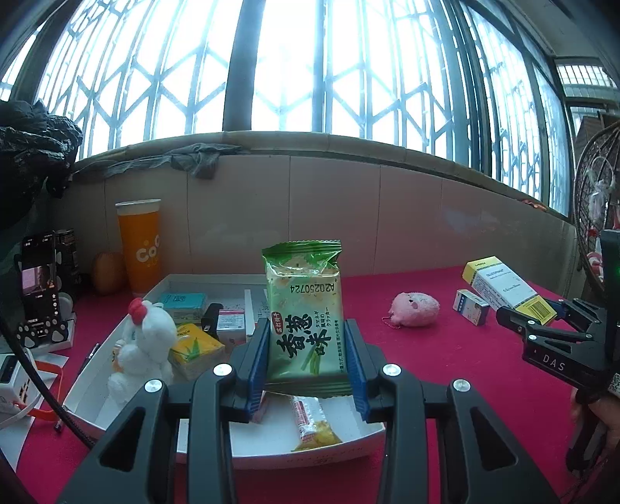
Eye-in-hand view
Query: If the pink plush toy tows the green snack packet seen at 304,294 behind it, which way is the pair heading in the image, left or right?
Result: Right
Query: Of the statements the pink plush toy is nearer or the green snack packet seen at 304,294 is nearer, regarding closeness to the lens, which one holds?
Result: The green snack packet is nearer
Query: From the camera's view, which of the two is not the leftmost: the green snack packet seen at 304,294 or the pink plush toy?
Result: The pink plush toy
